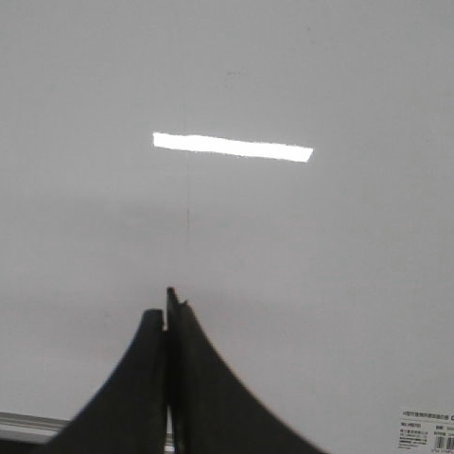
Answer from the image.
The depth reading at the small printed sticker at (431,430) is 12.4 inches.
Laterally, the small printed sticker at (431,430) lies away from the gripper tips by 7.0 inches to the right.
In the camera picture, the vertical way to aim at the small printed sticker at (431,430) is down.
